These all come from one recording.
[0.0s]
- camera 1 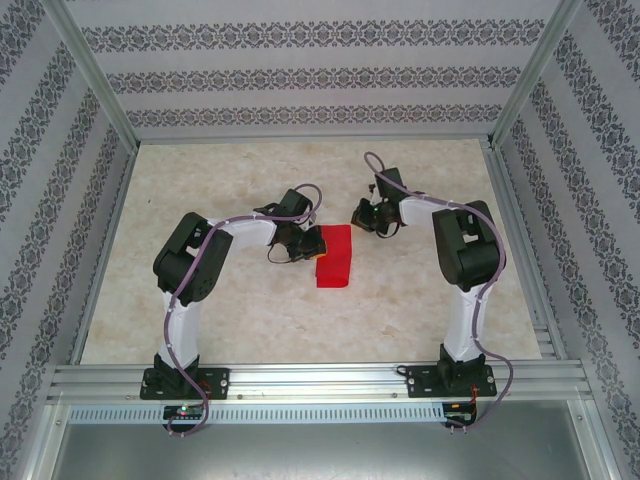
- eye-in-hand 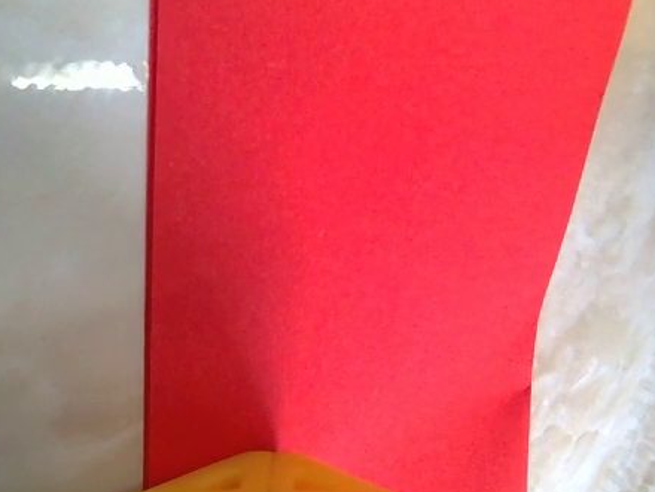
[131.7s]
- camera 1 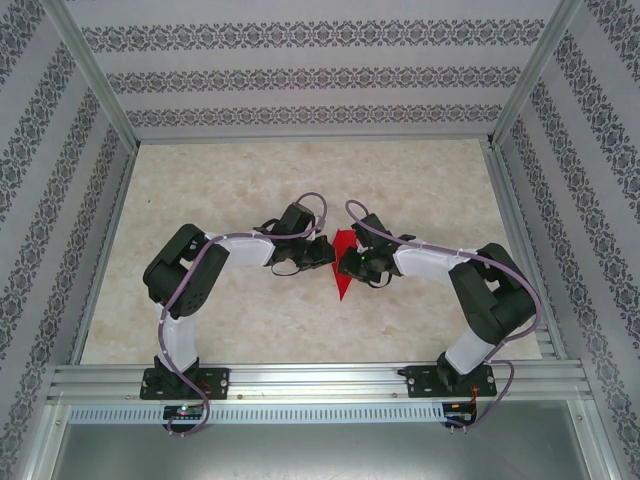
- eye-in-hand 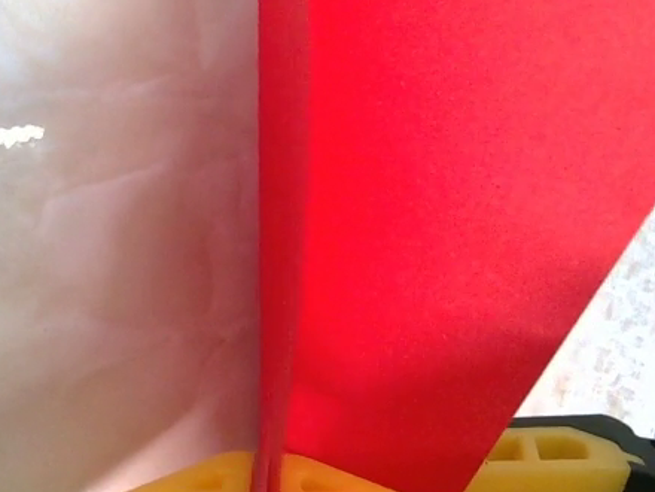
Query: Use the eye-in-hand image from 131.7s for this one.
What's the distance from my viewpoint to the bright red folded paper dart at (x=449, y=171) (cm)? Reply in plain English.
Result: Roughly 9.5cm.
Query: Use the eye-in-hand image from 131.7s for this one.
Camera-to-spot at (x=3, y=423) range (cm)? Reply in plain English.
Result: Its depth is about 7.8cm.
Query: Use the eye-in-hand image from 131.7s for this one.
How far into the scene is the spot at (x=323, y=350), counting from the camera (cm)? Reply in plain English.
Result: Its depth is about 10.4cm.
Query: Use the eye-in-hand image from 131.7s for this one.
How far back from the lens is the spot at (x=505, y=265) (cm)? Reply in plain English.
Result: Approximately 10.0cm.
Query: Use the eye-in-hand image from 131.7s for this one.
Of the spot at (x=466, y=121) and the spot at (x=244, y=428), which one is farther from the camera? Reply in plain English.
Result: The more distant is the spot at (x=244, y=428).
